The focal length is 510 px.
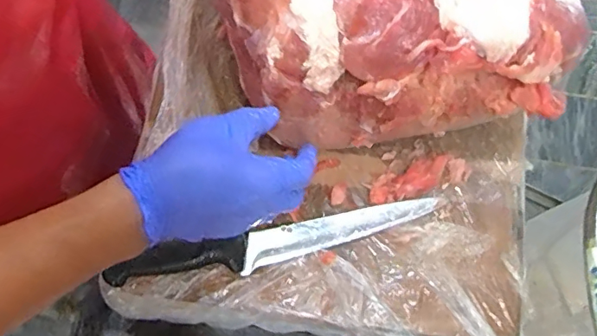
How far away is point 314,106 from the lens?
16.83 inches

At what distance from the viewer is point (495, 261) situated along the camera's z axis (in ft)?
1.621

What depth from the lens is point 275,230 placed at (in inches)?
19.69

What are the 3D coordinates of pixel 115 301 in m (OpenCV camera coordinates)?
(-0.176, 0.128, 0.491)

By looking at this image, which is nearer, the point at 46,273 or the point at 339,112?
the point at 46,273

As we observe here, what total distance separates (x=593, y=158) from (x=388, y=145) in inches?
37.55

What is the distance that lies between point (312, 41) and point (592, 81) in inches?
48.19

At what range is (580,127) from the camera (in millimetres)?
1299

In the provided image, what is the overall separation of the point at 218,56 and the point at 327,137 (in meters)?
0.197

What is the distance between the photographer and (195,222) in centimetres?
36.5

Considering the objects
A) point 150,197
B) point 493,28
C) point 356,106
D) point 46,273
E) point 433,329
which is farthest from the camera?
point 433,329

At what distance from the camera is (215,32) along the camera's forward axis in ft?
1.894

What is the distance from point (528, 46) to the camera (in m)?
0.382

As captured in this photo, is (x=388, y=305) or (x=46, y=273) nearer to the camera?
(x=46, y=273)

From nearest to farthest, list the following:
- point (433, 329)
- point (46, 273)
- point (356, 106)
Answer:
point (46, 273) < point (356, 106) < point (433, 329)

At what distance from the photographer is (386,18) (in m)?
0.368

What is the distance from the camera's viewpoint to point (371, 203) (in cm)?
51.4

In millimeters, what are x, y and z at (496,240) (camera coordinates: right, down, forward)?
(193, 70, 499)

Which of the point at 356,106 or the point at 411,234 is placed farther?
the point at 411,234

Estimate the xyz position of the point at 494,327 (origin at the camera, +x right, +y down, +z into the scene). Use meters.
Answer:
(0.182, 0.148, 0.475)

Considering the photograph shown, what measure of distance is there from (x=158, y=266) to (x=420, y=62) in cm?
29.2

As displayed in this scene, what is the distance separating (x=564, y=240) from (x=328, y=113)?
36.7 cm
